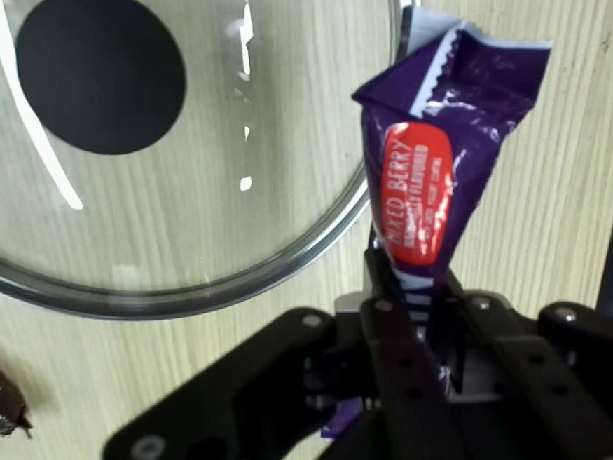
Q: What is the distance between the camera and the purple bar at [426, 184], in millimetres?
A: roughly 132 millimetres
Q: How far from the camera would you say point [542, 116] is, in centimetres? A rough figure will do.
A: roughly 29 centimetres
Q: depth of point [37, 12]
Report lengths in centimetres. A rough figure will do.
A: roughly 17 centimetres
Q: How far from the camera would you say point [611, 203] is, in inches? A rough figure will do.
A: roughly 13 inches
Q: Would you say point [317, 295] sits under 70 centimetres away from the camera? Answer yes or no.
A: yes
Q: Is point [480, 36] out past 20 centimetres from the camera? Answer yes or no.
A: no
